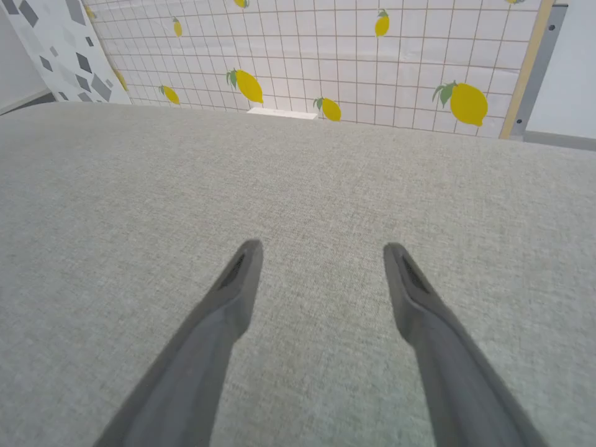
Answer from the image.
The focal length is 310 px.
Is the point at (270,39) nearer than 40 cm to the camera or not?
1: Yes
2: No
-> 2: No
What distance is the point at (543,49) from the camera at?
1: 47.7 cm
2: 23.9 cm
-> 1: 47.7 cm
Estimate how far from the lens the point at (400,352) is.
1: 20.4 cm
2: 11.8 cm
-> 2: 11.8 cm
What is the Euclidean distance between the point at (400,352) and the point at (505,347)?
1: 8.4 cm
2: 2.1 cm
3: 4.2 cm
-> 3: 4.2 cm
how far the point at (543,49) from the point at (503,48)
1: 2.3 cm
2: 1.4 cm
3: 6.1 cm
4: 3.8 cm
-> 3: 6.1 cm
Depth estimate for the point at (503,48), please.
1: 16.7 cm
2: 50.2 cm
3: 29.0 cm
4: 86.9 cm
-> 2: 50.2 cm
